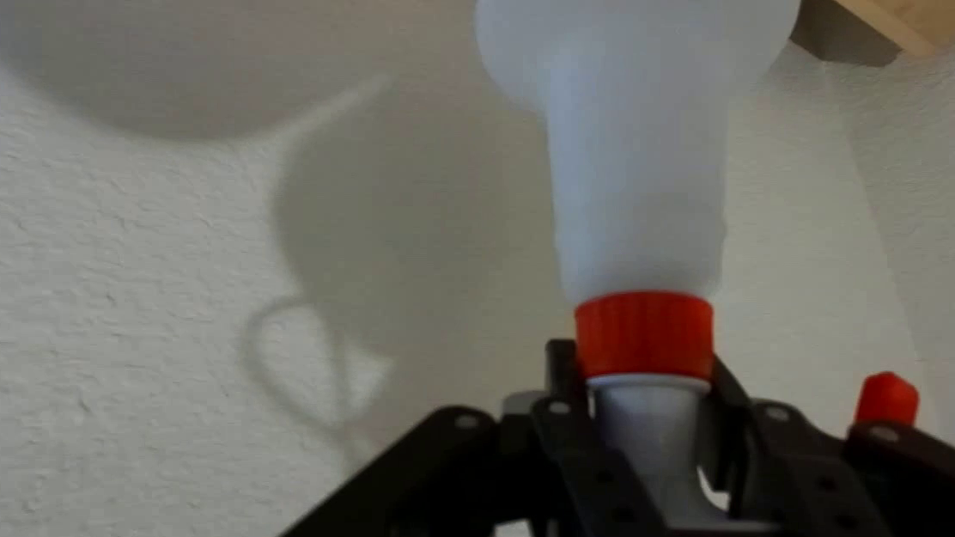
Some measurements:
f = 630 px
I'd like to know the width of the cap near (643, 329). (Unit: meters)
0.019 m

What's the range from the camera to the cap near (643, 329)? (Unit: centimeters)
14.4 cm

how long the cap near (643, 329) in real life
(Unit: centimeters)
3.2 cm

